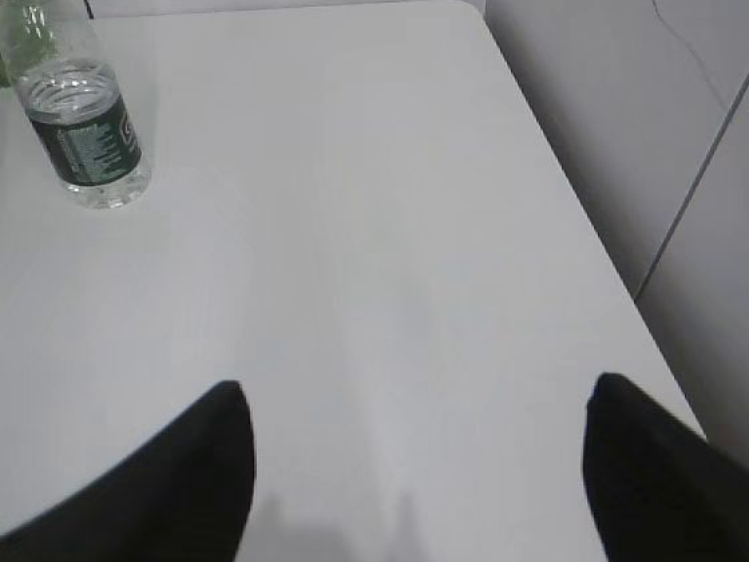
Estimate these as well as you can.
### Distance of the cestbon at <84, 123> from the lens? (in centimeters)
about 40.8 centimetres

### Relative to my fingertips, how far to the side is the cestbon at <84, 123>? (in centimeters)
20.3 centimetres left

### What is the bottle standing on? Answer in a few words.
the flat tabletop

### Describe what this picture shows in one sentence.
A clear plastic bottle with a dark green label stands near the far left of a mostly empty white surface, with two blurry dark gripper fingers at the bottom of the view.

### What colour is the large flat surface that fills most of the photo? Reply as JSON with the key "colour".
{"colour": "white"}

